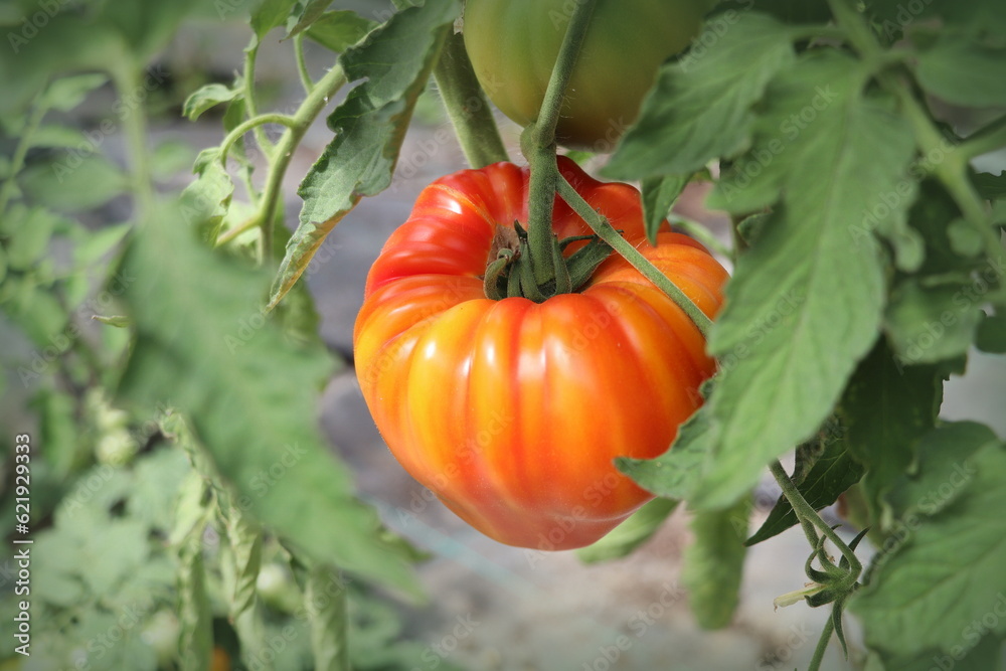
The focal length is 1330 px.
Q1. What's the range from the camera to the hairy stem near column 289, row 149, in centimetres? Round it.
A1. 41

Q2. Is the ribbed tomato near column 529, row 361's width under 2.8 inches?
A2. no

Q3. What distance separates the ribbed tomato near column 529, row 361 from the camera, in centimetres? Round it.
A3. 36

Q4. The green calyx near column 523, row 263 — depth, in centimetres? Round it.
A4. 38

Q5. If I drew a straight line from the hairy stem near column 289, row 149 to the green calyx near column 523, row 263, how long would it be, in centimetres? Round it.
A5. 8

